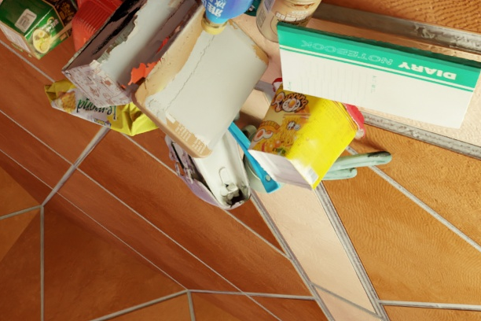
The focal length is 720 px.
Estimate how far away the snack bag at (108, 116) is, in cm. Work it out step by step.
Opposite edges: (44, 87), (157, 128)
Real span ≈ 21.0 cm
Apparent span = √((157 − 44)² + (128 − 87)²) = 120 px
Distance from the camera = focal length × real span / apparent span = 720 × 21.0 / 120 = 126.0 cm
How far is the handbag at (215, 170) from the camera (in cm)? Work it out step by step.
Opposite edges: (164, 138), (249, 198)
Real span ≈ 17.5 cm
Apparent span = √((249 − 164)² + (198 − 138)²) = 104 px
Distance from the camera = focal length × real span / apparent span = 720 × 17.5 / 104 = 121.2 cm
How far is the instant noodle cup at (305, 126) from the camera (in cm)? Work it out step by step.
Opposite edges: (271, 100), (362, 135)
Real span ≈ 12.9 cm
Apparent span = √((362 − 271)² + (135 − 100)²) = 97 px
Distance from the camera = focal length × real span / apparent span = 720 × 12.9 / 97 = 95.8 cm
